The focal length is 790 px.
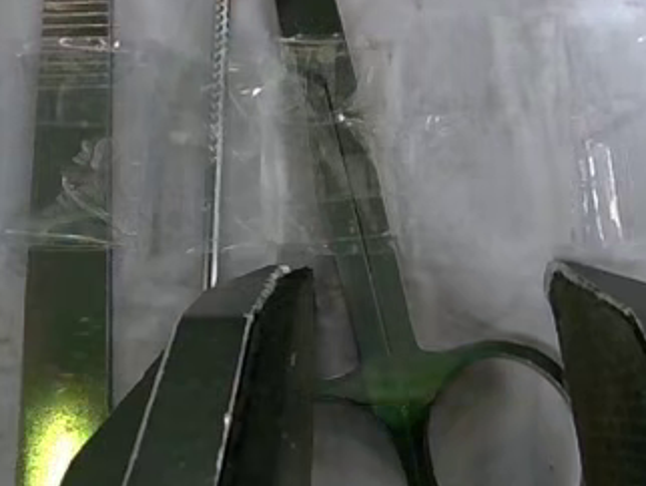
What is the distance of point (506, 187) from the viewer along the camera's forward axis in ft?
0.36

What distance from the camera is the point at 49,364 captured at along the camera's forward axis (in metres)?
0.10

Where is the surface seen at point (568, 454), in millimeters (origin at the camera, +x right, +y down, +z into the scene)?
(32, 27, 100)

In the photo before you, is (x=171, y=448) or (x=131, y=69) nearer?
(x=171, y=448)

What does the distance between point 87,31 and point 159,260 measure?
0.121ft

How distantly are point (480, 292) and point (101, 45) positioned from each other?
0.06 metres

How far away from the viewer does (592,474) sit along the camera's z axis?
88 mm

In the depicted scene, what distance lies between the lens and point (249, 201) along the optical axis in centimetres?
10.7

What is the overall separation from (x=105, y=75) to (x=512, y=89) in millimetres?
59

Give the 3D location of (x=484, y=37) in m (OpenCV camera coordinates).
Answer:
(0.024, -0.031, 0.117)

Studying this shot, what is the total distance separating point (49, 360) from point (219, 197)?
30mm

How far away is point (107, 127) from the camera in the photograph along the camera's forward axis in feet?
0.36

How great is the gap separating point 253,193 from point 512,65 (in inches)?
1.69

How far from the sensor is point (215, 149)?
11.0 centimetres

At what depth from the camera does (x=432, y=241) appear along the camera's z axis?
0.11m

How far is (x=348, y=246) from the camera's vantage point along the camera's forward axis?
106 mm

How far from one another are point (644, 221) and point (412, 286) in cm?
3.4

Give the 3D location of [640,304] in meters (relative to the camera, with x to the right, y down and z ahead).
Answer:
(0.032, 0.006, 0.078)

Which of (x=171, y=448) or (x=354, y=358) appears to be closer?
(x=171, y=448)

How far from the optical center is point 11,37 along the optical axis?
113 mm

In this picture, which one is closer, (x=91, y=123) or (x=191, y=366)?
(x=191, y=366)
